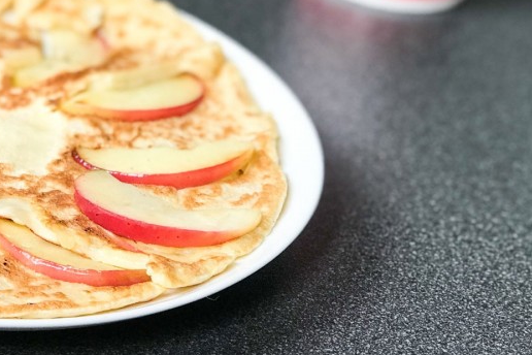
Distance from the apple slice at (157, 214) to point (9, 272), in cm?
That's roughly 6.0 cm.

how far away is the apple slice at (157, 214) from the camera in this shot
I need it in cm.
The apple slice at (157, 214) sits about 62.8 cm away.

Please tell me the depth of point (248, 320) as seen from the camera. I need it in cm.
Depth: 62.9 cm.

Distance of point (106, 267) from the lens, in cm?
That's 60.5 cm.

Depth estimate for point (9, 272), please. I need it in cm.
Roughly 60.0 cm from the viewpoint.

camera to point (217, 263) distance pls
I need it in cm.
Somewhere near 60.8 cm.

